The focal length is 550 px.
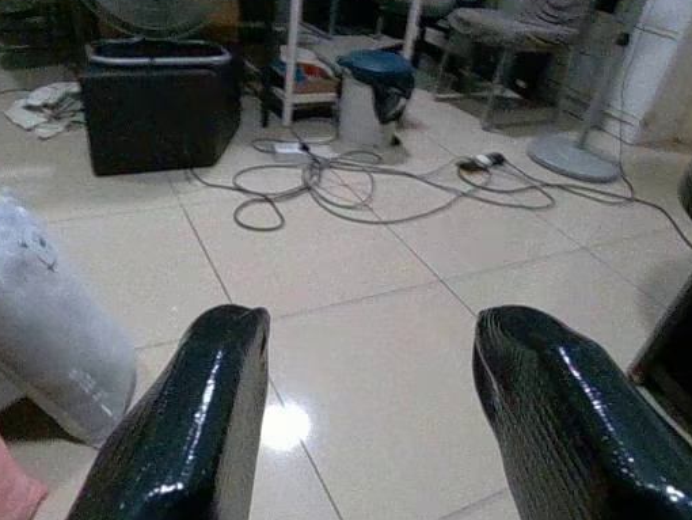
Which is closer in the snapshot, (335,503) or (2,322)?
(2,322)

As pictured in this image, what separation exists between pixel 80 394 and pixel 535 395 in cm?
91.1

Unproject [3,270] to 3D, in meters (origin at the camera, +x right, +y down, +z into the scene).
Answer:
(-0.480, 0.015, 0.759)

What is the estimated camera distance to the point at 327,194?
1.70m

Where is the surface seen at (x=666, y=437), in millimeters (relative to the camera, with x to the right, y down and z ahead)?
(35, 20, 62)

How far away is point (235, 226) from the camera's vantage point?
149.3 centimetres

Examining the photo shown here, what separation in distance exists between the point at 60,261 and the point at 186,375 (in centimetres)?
93.4

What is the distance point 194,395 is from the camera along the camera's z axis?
6.5 cm

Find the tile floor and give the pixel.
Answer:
(438, 298)

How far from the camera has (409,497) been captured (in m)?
0.90

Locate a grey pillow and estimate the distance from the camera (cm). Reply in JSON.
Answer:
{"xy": [31, 318], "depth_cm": 77.9}

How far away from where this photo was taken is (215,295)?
4.094 ft

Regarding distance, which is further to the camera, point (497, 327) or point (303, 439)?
point (303, 439)

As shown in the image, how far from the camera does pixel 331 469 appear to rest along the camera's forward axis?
924 mm

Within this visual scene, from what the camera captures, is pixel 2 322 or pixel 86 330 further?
pixel 86 330

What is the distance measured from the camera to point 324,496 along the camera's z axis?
2.899 ft

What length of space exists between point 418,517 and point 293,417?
0.27 metres

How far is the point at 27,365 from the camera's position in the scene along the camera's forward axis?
776 millimetres
